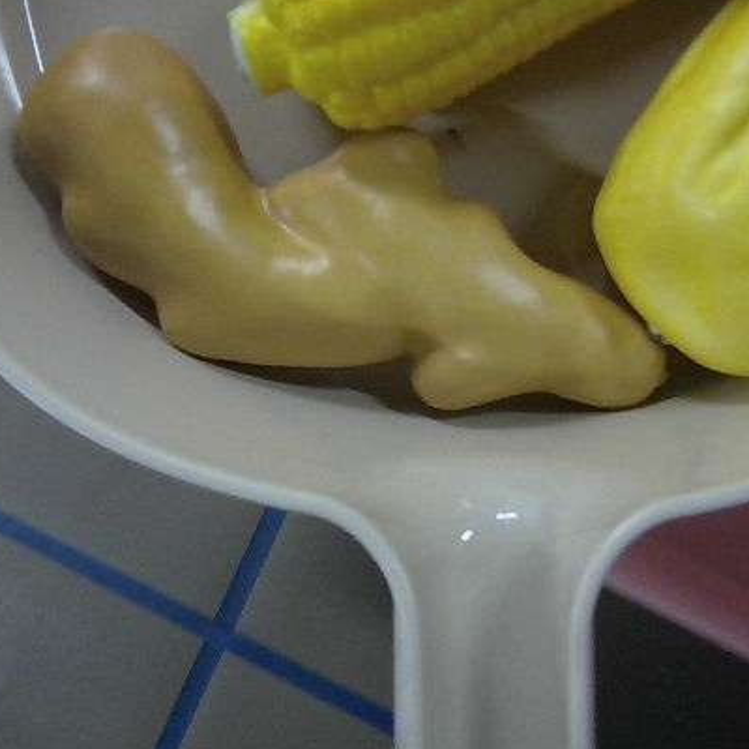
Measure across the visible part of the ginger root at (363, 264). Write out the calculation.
Actual size ≈ 12.6 cm
Edge pixels: (21, 140), (663, 374)
Size in the image = √((663 − 21)² + (374 − 140)²) = 683 px
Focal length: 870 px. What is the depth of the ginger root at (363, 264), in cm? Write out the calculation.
Distance from the camera = focal length × actual size ÷ size in the image = 870 × 12.6 ÷ 683 = 16.0 cm
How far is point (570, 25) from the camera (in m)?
0.150
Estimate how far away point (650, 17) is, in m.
0.168
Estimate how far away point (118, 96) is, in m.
0.154
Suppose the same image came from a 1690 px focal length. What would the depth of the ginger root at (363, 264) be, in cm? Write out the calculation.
Distance from the camera = focal length × actual size ÷ size in the image = 1690 × 12.6 ÷ 683 = 31.2 cm
